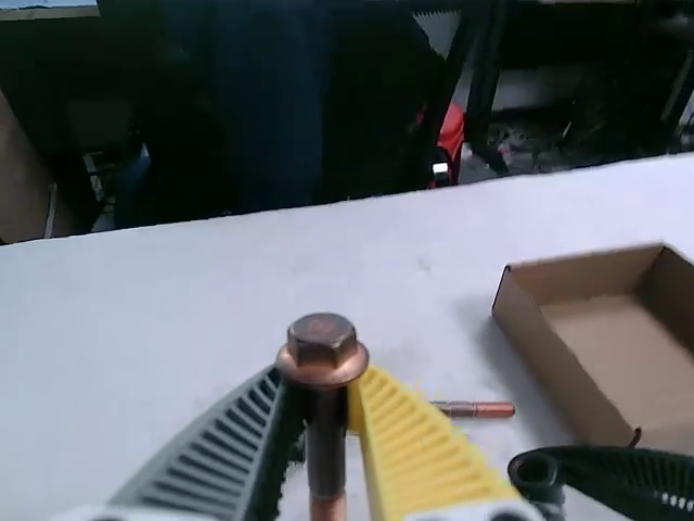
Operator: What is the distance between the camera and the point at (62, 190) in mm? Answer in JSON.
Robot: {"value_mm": 1313}
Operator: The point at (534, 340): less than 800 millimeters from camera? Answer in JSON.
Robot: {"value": true}
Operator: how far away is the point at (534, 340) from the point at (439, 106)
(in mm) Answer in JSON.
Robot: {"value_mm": 458}
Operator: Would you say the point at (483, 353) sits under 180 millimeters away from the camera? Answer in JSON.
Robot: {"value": false}
